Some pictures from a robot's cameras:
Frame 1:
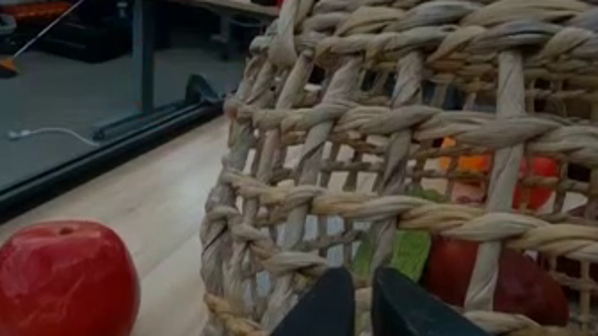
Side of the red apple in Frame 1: left.
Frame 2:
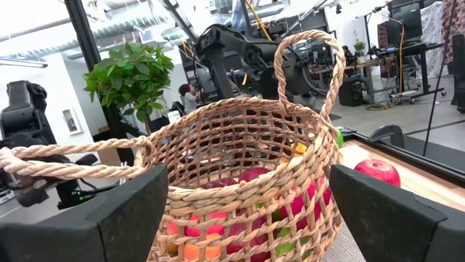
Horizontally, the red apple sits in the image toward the right.
